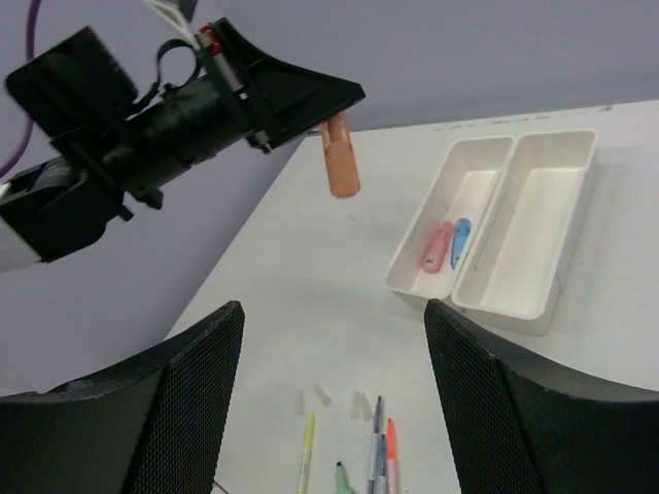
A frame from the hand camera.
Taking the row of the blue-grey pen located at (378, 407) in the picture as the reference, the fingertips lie above it.
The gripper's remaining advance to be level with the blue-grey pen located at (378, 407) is 0.085 meters.
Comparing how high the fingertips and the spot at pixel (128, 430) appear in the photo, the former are higher.
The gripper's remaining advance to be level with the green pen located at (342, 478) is 0.013 meters.
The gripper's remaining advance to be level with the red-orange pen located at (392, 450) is 0.035 meters.
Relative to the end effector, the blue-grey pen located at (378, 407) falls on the right.
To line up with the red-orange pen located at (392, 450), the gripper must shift right.
